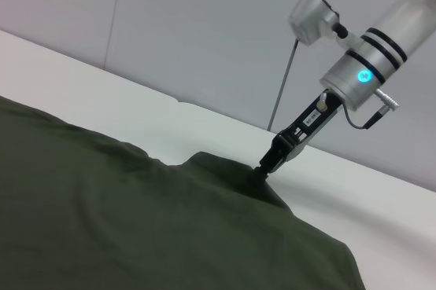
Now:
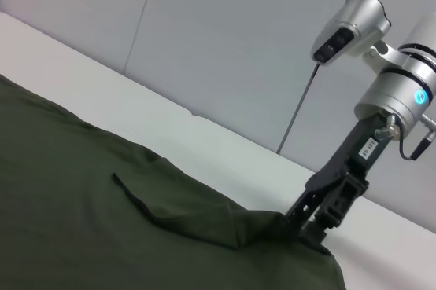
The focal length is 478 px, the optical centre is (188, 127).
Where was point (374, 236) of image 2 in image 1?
[370, 202]
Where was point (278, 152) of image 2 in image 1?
[268, 128]
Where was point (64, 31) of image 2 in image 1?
[38, 32]
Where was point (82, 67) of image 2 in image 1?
[61, 68]
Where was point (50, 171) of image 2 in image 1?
[38, 180]
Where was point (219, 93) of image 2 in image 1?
[202, 77]
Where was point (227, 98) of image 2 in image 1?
[210, 81]
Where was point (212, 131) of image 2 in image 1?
[200, 116]
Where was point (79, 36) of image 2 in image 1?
[54, 36]
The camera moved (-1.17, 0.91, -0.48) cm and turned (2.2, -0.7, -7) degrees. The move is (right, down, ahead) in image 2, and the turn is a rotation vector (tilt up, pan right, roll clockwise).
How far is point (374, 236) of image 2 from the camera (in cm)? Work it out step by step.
Same point in image 1: (370, 202)
Lens distortion: small
Corrected for the turn = (370, 202) rotated by (-2.2, 0.7, 7) degrees = (366, 244)
Shift in x = 366 − 374 = -8 px, too small to triangulate
Depth ≈ 68.9 cm
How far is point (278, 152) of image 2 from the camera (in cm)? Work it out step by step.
Same point in image 1: (268, 128)
Lens distortion: small
Corrected for the turn = (268, 128) rotated by (-2.2, 0.7, 7) degrees = (272, 156)
Shift in x = 272 − 278 = -6 px, too small to triangulate
Depth ≈ 89.4 cm
